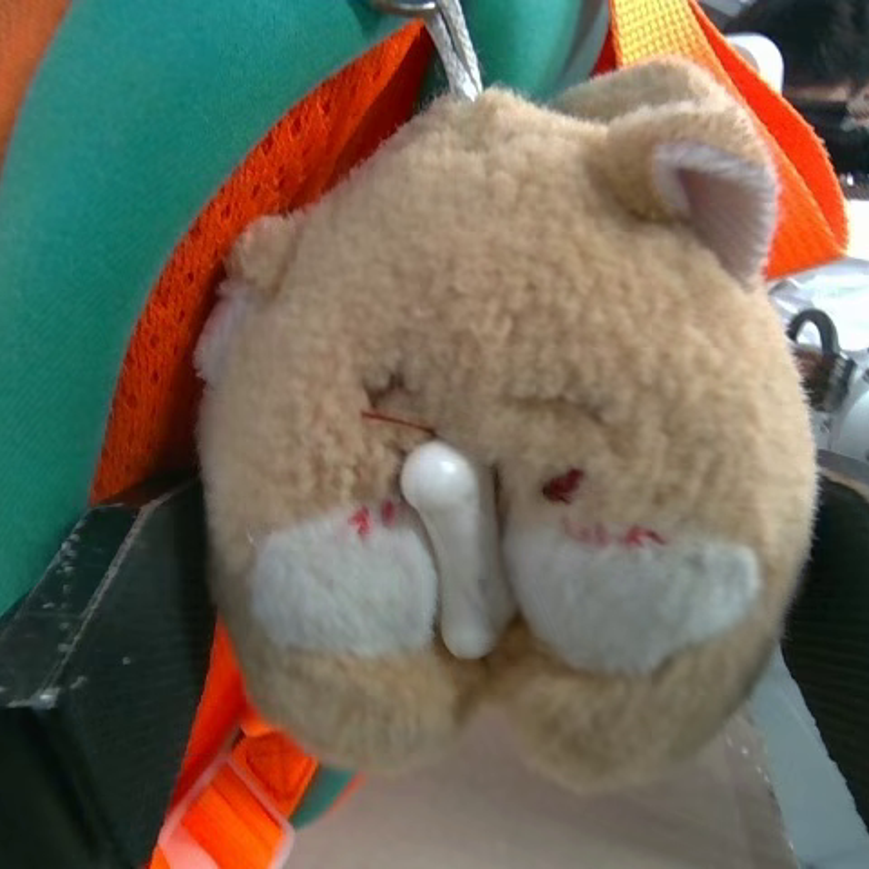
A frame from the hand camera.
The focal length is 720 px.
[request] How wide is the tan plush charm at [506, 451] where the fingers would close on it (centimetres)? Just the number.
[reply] 6.1
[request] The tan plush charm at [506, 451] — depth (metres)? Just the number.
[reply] 0.068
